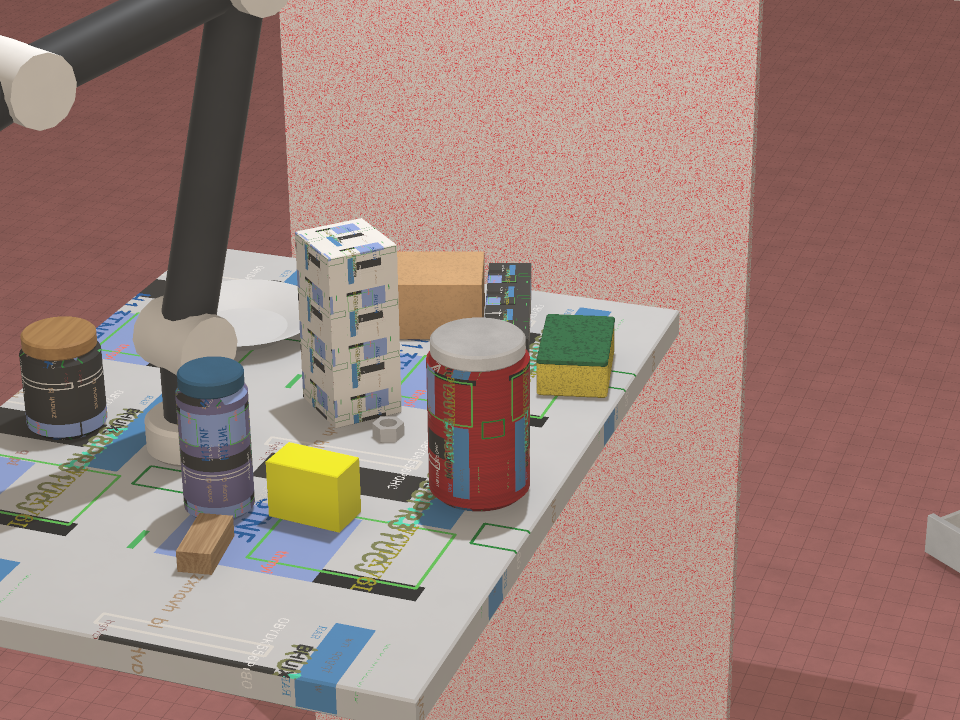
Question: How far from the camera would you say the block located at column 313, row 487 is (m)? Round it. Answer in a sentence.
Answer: The block located at column 313, row 487 has a depth from the camera of 1.9 meters.

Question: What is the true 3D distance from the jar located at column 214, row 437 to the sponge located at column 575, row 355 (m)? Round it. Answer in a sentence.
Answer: The jar located at column 214, row 437 and the sponge located at column 575, row 355 sit about 0.4 meters from each other.

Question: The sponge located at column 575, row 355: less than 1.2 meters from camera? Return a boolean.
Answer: false

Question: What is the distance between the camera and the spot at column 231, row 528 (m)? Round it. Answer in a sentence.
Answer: The depth of the spot at column 231, row 528 is 1.9 meters.

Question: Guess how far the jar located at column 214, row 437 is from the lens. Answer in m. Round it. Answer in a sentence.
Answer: The jar located at column 214, row 437 has a depth from the camera of 1.9 meters.

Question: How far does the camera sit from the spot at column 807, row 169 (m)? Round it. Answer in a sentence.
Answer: The camera sees the spot at column 807, row 169 at a depth of 5.1 meters.

